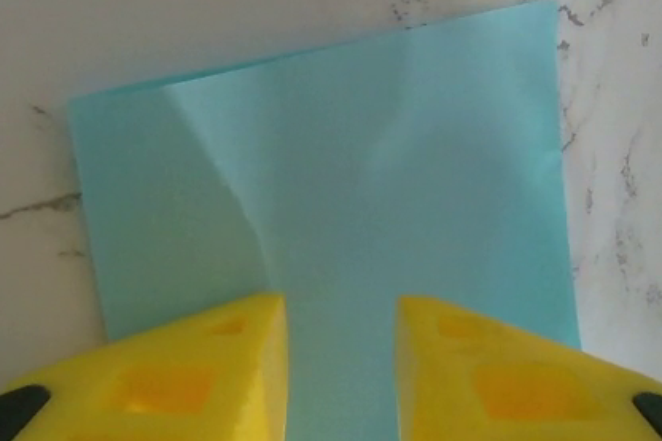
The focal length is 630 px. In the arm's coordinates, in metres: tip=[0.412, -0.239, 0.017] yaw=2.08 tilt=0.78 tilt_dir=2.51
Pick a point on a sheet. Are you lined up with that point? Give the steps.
Sheet: at (354, 169)
Spot straight below the gripper: (321, 314)
Error right in the picture ≈ 0.007 m
Error up in the picture ≈ 0.023 m
Picture right, in the arm's axes = (cos(yaw), sin(yaw)) = (cos(2.08), sin(2.08)) = (-0.487, 0.873)
Picture up, in the arm's axes = (-sin(yaw), cos(yaw)) = (-0.873, -0.487)
Move = error right × picture right + error up × picture up = 0.007 × (-0.487, 0.873) + 0.023 × (-0.873, -0.487) = (-0.023, -0.005) m
New position = tip + move = (0.412, -0.239) + (-0.023, -0.005) = (0.389, -0.244) m
Length of the move = √((-0.023)² + (-0.005)²) = 0.024 m
Lined up (within 0.02 m)? 0.024 ≥ 0.02, so no
